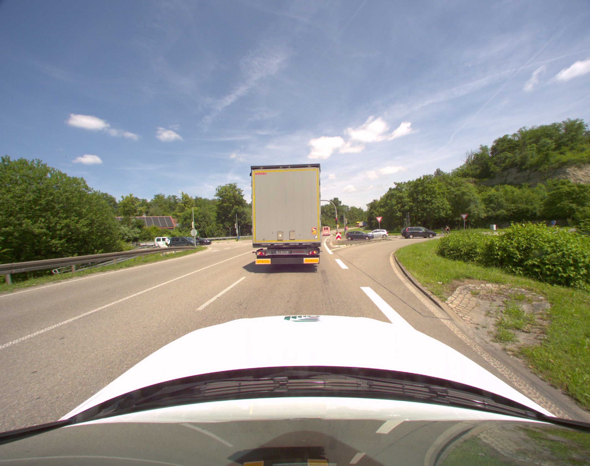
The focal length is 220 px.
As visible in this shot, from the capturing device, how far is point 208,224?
180 feet

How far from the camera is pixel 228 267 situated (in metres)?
9.95

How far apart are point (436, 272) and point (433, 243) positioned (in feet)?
47.0

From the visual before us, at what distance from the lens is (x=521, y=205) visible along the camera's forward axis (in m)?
53.1

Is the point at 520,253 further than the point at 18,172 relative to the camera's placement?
No

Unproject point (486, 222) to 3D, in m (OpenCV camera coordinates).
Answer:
(50.20, -2.51, 59.14)

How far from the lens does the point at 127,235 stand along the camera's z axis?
48.9m

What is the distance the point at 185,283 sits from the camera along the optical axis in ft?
22.6

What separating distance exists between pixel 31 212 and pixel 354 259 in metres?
20.4

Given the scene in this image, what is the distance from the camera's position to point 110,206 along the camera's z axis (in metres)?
17.9

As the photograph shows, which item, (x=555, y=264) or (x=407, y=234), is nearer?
(x=555, y=264)

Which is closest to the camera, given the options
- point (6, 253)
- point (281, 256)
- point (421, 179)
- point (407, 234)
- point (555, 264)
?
point (555, 264)

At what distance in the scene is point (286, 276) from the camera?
25.1 feet

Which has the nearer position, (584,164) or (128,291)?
(128,291)

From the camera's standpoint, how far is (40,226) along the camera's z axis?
45.1ft

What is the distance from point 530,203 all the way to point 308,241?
70.4 meters

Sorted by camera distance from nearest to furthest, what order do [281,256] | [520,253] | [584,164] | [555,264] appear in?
[555,264]
[520,253]
[281,256]
[584,164]

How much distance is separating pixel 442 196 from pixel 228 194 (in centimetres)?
5002

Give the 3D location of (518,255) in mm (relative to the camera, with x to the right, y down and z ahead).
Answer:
(6137, 660, 6173)

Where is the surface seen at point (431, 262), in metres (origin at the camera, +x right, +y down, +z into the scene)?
(4.89, 1.12, 8.17)

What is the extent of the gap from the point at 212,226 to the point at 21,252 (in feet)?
141

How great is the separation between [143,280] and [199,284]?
2334 millimetres

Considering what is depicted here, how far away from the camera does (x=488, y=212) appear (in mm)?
58452
